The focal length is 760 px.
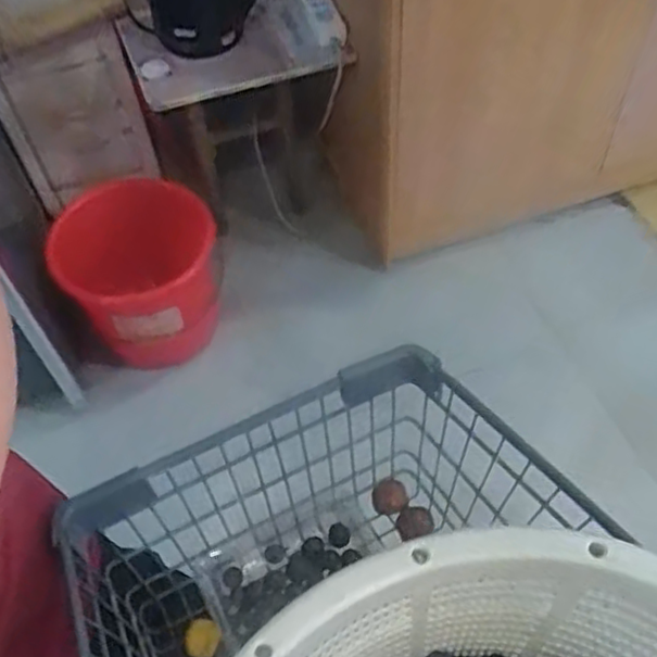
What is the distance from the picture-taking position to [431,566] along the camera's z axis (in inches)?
16.34

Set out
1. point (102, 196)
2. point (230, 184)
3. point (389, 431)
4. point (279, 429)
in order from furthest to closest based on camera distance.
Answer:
point (230, 184), point (102, 196), point (389, 431), point (279, 429)

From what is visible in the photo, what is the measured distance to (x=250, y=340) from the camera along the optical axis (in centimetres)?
165.5

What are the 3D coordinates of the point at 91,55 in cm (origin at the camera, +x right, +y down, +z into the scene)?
(-43.3, -48.9, 150.2)

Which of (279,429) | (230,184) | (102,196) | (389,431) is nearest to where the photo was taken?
(279,429)

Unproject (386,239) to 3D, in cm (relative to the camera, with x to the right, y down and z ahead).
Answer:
(11.8, -17.3, 157.1)

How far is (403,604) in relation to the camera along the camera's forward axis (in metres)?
0.44

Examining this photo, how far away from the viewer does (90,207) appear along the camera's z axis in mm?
1427

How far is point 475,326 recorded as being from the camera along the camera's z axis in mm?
1523

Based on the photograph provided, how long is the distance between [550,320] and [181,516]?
0.95m

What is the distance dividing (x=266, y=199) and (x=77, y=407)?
0.58 metres

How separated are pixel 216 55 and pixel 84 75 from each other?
289mm

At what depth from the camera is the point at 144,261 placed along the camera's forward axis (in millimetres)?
1408

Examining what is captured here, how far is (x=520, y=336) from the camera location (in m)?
1.47

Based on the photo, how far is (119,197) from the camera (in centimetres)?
141.2

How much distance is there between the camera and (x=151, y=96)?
1.35 meters

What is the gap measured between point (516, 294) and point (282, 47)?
0.61 metres

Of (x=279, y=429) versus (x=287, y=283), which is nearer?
(x=279, y=429)

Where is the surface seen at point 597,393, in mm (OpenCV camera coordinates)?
(502, 124, 1386)

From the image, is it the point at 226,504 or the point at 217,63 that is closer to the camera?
the point at 226,504

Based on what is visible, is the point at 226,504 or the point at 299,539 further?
the point at 299,539

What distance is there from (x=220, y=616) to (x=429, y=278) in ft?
3.18

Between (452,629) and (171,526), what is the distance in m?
0.31
